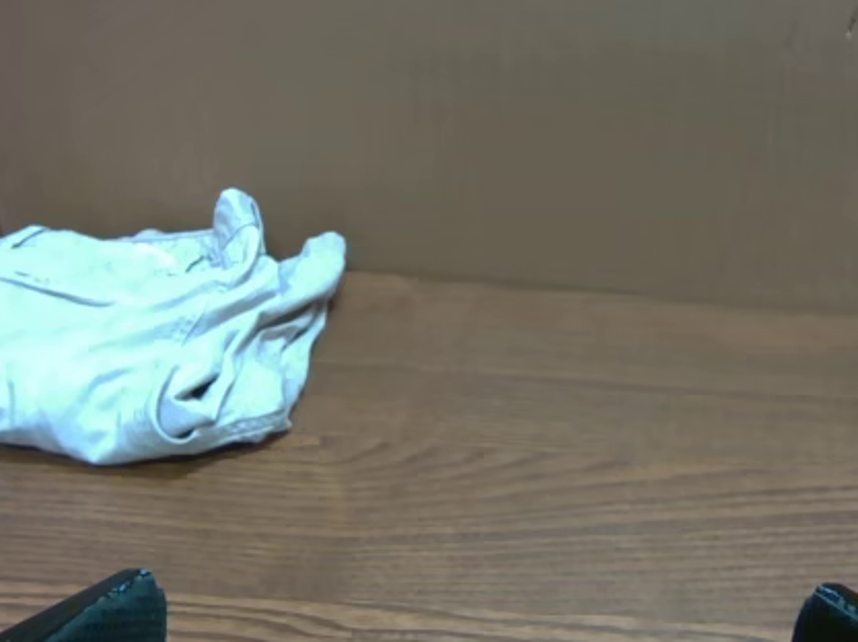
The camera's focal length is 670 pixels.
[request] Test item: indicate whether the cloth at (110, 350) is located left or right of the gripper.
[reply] Left, I think.
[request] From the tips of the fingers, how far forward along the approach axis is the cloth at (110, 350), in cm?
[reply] 27.7 cm ahead.
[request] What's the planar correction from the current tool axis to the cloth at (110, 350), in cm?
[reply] Move the gripper 21.8 cm left and 8.5 cm down.
